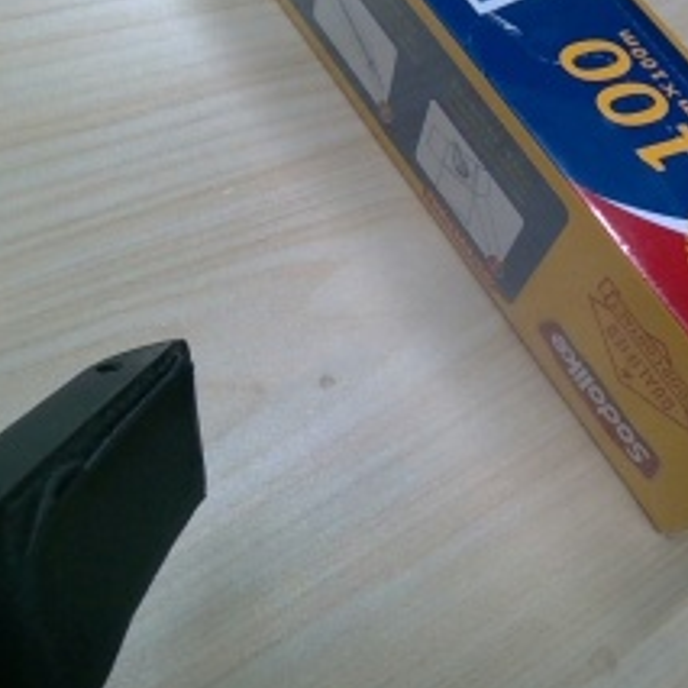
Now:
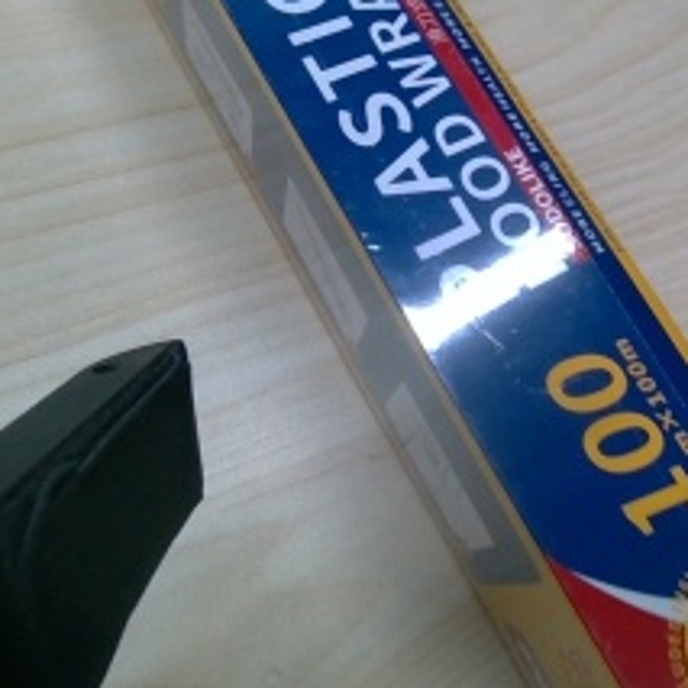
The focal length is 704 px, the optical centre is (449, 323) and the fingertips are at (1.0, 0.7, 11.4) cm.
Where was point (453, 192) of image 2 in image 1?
out of view
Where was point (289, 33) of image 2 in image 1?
out of view
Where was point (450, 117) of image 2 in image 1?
out of view
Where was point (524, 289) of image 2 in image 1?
out of view
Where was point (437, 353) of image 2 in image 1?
[463, 37]
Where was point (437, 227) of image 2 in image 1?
out of view
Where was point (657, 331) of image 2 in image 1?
[653, 28]
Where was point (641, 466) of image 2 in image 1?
[650, 122]
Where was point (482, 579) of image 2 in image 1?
[512, 295]
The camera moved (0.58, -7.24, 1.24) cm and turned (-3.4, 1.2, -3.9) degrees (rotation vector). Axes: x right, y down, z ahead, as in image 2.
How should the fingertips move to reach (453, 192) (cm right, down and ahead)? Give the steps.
Same point in image 1: out of view, so can't triangulate
Depth by eye ≈ 13.6 cm
Right of the camera = (x − centre x) × depth / focal length = (453 − 449) × 13.6 / 704 = 0.1 cm
Down from the camera = (y − centre y) × depth / focal length = (192 − 323) × 13.6 / 704 = -2.5 cm
From the fingertips = (right, down, depth) − fingertips = (0.1, -2.5, 13.6) − (1.0, 0.7, 11.4) = (-0.9, -3.2, 2.2) cm
Is that point where the fingertips would close? no
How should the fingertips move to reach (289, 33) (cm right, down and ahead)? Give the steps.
Same point in image 1: out of view, so can't triangulate
Depth by eye ≈ 14.0 cm
Right of the camera = (x − centre x) × depth / focal length = (289 − 449) × 14.0 / 704 = -3.2 cm
Down from the camera = (y − centre y) × depth / focal length = (33 − 323) × 14.0 / 704 = -5.8 cm
From the fingertips = (right, down, depth) − fingertips = (-3.2, -5.8, 14.0) − (1.0, 0.7, 11.4) = (-4.2, -6.5, 2.6) cm
Is that point where the fingertips would close? no
